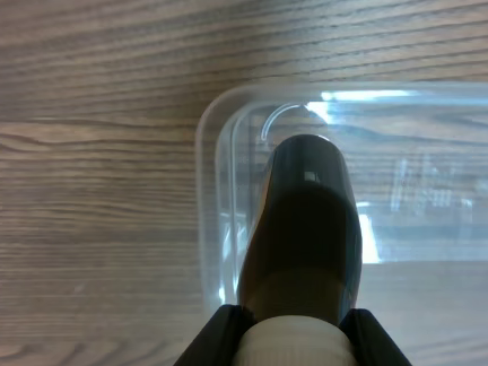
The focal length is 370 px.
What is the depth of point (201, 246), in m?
0.24
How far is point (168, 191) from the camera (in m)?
0.23
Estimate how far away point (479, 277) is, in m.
0.26
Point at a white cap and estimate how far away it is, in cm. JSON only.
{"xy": [295, 362], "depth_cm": 6.7}
